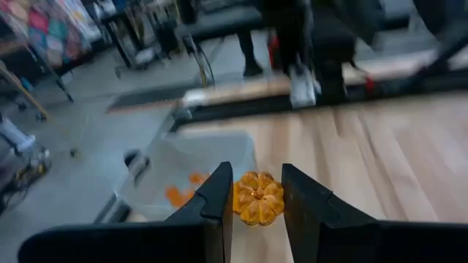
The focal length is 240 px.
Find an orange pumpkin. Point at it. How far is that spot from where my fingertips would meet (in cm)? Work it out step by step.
Where the fingertips would meet: pixel (258, 175), depth ≈ 11.0 cm
Orange pumpkin: pixel (259, 204), depth ≈ 9.4 cm
Ahead = object depth − fingertip depth = 9.4 − 11.0 = -1.6 cm
Right of the fingertips ≈ -0.1 cm
Down from the fingertips ≈ 0.9 cm
Straight-line distance = √(ahead² + right² + down²) = √((-1.6)² + (-0.1)² + 0.9²) = 1.8 cm
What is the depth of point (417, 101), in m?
0.438
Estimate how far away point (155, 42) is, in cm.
429.7
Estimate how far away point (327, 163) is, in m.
0.385
